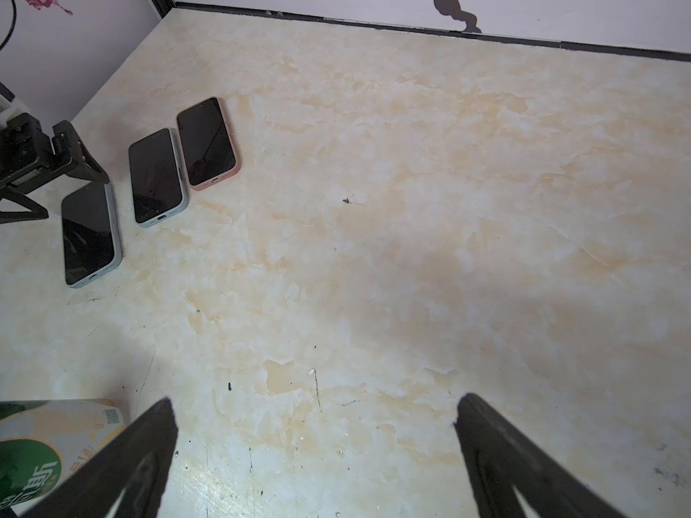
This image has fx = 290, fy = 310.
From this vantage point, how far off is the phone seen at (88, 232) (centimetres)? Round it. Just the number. 36
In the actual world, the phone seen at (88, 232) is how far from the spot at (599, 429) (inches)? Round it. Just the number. 23
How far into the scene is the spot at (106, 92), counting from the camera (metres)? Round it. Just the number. 0.49
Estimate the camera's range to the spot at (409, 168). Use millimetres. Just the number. 353
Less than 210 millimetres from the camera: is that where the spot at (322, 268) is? Nope.
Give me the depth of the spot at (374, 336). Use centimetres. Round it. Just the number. 29
